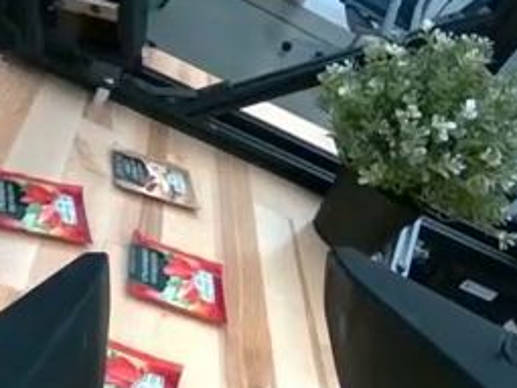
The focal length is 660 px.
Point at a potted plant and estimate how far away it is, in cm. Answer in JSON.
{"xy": [430, 114], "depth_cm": 52.2}
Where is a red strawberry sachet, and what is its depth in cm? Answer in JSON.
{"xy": [142, 378], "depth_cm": 37.8}
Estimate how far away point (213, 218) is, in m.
0.568
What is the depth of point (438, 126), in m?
0.508
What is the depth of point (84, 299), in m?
0.087
